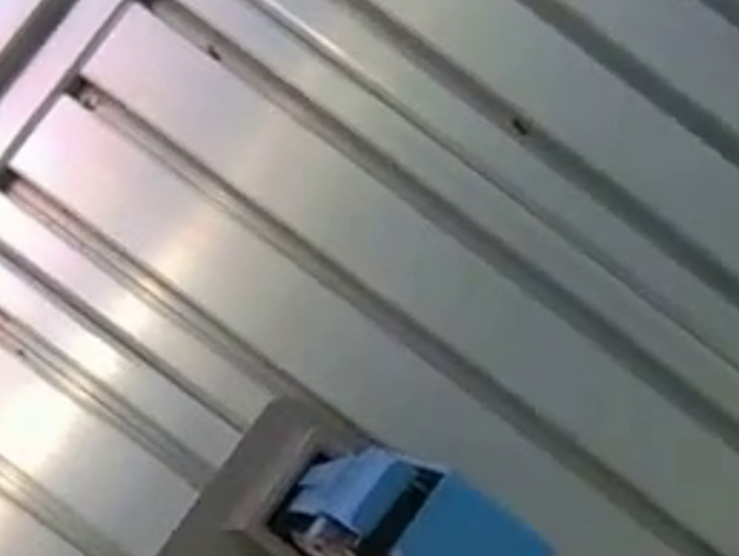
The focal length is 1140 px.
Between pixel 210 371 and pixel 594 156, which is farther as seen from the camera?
pixel 594 156

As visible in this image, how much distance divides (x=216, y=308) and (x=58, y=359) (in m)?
0.056

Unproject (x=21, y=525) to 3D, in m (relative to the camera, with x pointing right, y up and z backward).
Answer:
(-0.114, -0.081, -0.357)

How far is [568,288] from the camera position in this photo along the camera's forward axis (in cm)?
40.4

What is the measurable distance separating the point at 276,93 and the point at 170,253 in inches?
2.68

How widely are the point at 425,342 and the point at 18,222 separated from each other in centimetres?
14.3

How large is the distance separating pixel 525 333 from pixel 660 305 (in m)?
0.049

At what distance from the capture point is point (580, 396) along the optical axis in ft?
1.303

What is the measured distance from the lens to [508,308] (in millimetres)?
399

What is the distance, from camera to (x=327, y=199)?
1.298ft

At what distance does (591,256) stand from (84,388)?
0.180 metres

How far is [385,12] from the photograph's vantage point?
0.412 metres

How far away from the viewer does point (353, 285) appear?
0.394 m

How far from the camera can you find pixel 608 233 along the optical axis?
16.17 inches

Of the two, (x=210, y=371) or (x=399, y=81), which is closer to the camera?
(x=210, y=371)

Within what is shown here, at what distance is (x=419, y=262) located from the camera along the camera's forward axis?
1.302 ft

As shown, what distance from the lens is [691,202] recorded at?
41.7 centimetres

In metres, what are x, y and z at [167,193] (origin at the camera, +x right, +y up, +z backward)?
(-0.068, 0.028, -0.387)

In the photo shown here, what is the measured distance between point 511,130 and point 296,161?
7.8cm

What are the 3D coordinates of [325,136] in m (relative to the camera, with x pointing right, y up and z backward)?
(-0.016, 0.048, -0.405)
